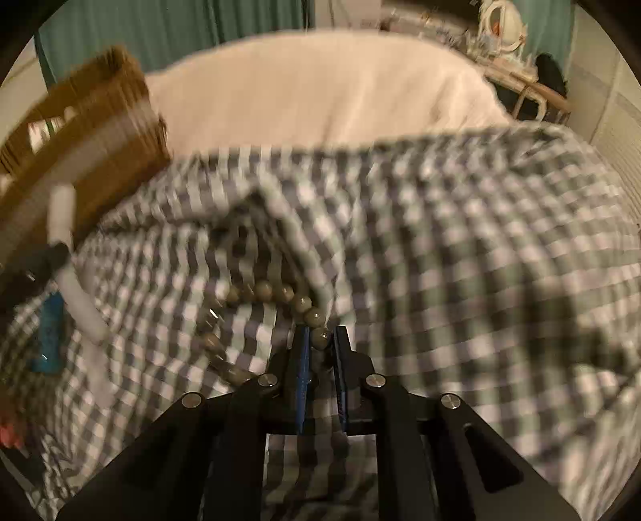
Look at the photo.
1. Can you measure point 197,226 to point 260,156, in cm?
around 8.2cm
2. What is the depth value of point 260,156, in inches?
around 7.7in
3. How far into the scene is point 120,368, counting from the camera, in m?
around 0.128m
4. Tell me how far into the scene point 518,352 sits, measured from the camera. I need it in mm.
around 87mm
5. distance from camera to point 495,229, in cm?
around 10.6cm
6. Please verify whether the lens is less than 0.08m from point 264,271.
no
